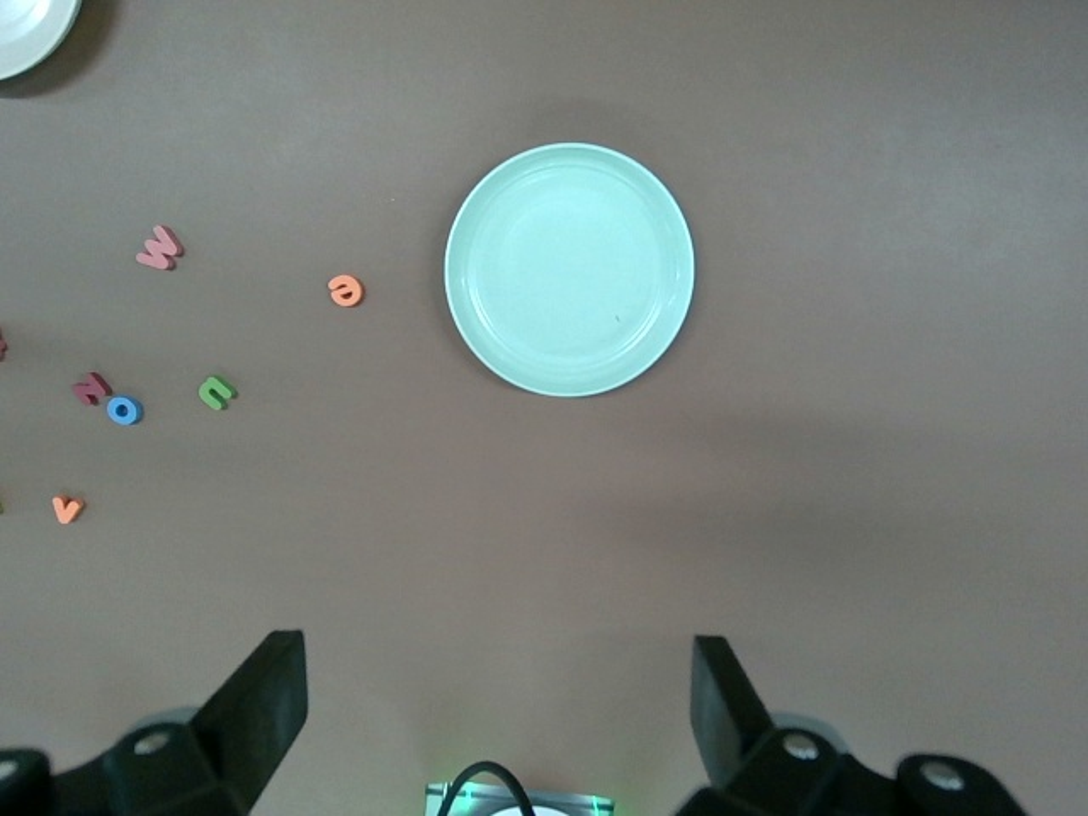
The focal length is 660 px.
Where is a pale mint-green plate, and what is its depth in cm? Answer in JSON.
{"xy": [568, 250], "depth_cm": 53.6}
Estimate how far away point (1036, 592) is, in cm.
62.4
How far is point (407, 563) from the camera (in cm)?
61.2
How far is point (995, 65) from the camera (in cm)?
51.0
